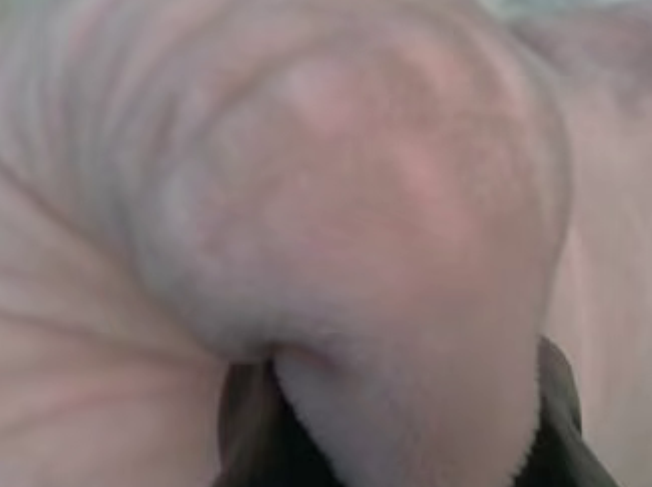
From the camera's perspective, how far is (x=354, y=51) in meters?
0.062

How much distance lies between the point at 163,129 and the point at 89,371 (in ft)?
0.180

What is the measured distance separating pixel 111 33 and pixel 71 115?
12 mm

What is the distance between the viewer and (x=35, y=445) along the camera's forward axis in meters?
0.115

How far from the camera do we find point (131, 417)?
114mm

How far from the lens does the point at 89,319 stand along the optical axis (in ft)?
0.375

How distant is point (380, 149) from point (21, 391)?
0.265ft

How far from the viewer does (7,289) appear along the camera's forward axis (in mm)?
116

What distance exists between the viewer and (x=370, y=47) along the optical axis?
2.44 inches

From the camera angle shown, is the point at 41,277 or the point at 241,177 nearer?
the point at 241,177

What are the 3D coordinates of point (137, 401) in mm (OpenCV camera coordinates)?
(-26, 22, 114)

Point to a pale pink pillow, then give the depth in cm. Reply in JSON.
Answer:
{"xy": [265, 281], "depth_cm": 5.9}

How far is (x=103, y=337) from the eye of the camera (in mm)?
115

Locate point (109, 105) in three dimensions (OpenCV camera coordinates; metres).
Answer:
(-0.024, -0.015, 0.092)

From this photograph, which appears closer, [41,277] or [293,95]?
[293,95]

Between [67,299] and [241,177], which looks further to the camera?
[67,299]

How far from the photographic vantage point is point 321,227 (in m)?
0.057

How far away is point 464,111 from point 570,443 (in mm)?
25
